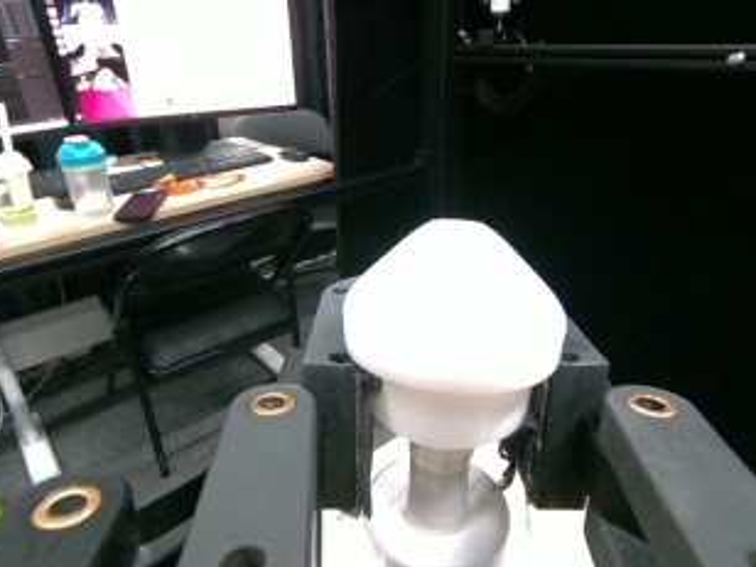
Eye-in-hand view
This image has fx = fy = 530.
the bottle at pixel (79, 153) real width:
8.0 cm
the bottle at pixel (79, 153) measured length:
16.4 cm
